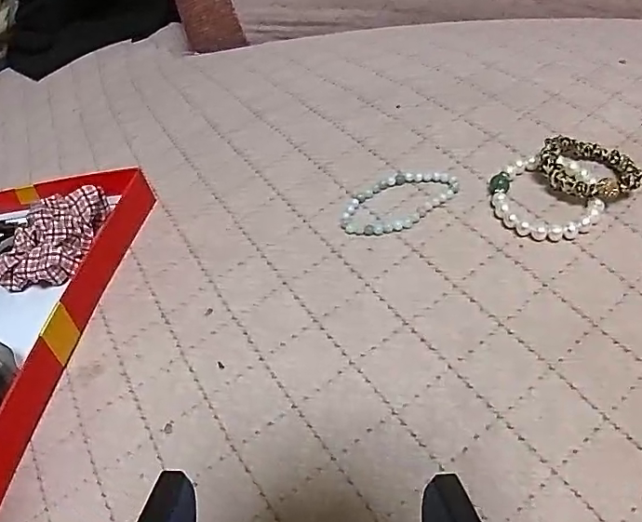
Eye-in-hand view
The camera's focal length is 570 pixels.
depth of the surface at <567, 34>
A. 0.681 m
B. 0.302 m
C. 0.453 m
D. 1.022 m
C. 0.453 m
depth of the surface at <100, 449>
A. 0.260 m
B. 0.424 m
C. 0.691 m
A. 0.260 m
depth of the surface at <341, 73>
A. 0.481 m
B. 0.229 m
A. 0.481 m
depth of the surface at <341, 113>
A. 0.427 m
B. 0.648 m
A. 0.427 m
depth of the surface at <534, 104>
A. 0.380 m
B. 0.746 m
A. 0.380 m
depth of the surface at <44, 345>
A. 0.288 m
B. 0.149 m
A. 0.288 m
